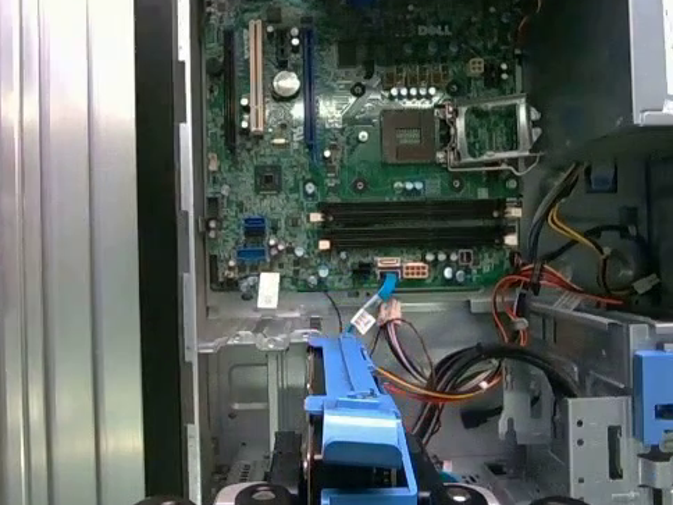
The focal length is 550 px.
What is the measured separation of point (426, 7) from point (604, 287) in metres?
0.26

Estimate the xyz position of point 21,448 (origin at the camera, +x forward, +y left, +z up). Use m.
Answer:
(0.436, 0.256, -0.160)

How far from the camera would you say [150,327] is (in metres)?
0.27

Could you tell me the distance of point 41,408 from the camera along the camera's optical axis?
437mm

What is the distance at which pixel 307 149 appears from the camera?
1.398 feet

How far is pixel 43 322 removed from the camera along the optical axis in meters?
0.44

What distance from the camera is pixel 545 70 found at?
398mm

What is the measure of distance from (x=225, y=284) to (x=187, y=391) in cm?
15.6

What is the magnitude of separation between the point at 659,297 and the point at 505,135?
173mm

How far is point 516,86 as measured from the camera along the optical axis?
43.3cm

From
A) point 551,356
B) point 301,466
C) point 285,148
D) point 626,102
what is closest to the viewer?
point 301,466

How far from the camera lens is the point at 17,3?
434 mm

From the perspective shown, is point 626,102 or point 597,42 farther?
point 597,42

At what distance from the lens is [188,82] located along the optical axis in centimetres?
27.6

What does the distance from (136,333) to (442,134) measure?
29.1 centimetres

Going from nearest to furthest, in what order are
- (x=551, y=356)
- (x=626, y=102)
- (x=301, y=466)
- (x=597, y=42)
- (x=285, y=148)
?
(x=301, y=466)
(x=626, y=102)
(x=597, y=42)
(x=551, y=356)
(x=285, y=148)

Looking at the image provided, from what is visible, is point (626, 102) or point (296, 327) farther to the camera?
point (296, 327)

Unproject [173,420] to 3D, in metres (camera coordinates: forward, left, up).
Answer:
(0.269, 0.081, -0.083)

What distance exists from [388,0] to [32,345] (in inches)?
15.63

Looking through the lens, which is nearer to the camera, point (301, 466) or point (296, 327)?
point (301, 466)

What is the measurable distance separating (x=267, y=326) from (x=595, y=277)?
269mm

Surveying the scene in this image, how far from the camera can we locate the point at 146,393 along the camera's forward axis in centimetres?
26.8

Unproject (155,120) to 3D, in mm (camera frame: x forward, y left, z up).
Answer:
(269, 90, 66)
